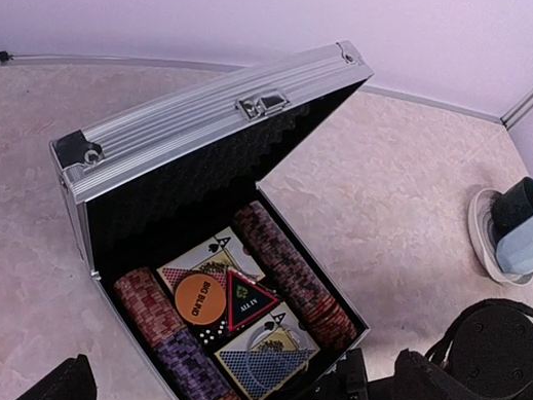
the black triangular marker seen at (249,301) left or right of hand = right
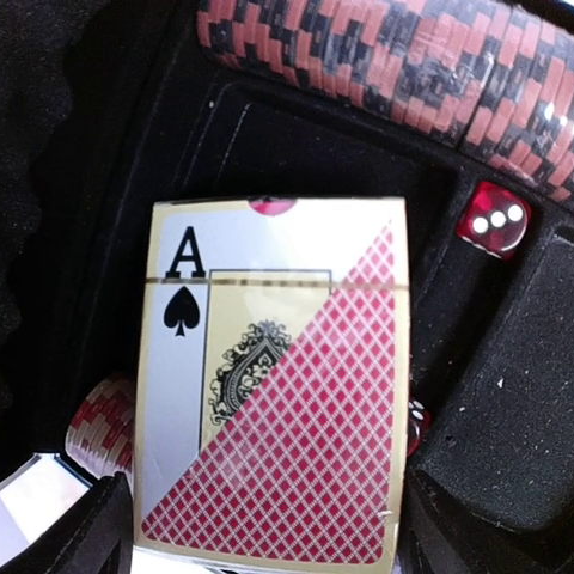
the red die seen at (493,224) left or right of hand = right
